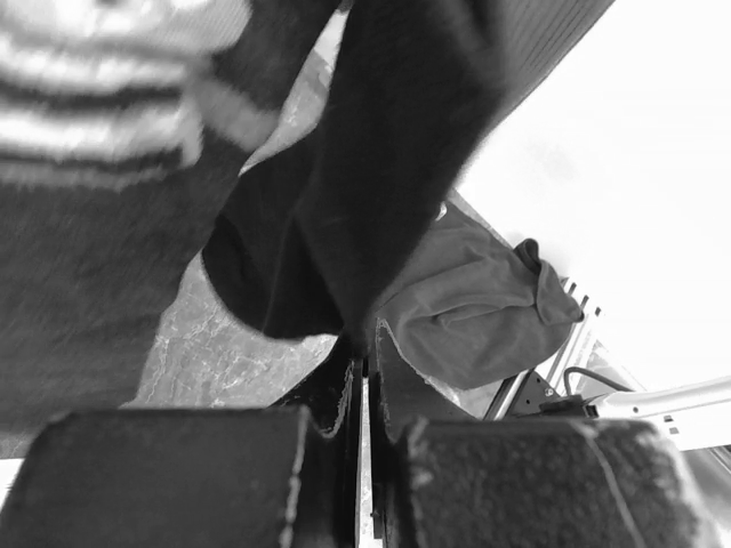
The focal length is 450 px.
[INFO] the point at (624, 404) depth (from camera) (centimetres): 42
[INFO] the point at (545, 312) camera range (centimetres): 64
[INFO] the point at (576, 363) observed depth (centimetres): 67
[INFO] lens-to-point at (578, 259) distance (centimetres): 72
